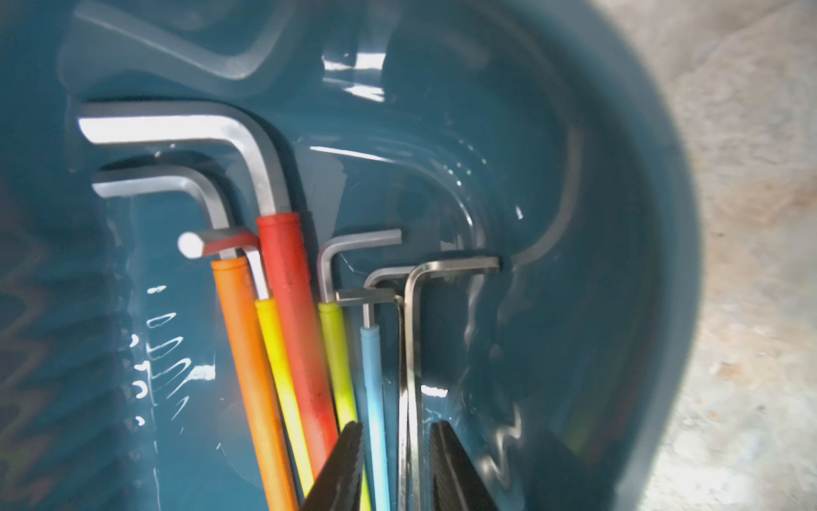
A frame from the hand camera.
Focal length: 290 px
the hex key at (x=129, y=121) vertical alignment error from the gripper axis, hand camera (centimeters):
8.6 up
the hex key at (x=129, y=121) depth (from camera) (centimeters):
8.3
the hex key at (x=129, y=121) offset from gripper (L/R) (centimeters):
7.8 left
